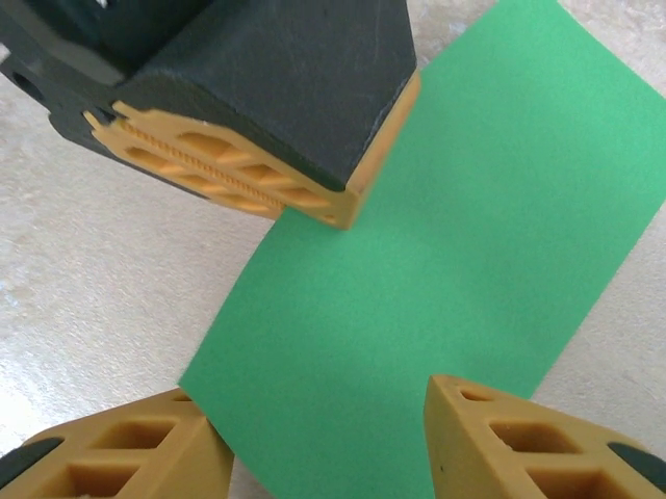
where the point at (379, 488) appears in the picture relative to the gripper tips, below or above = below
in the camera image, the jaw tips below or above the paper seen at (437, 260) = below
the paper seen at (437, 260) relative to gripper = 1.3 in to the right; 0.3 in up; 1.9 in forward
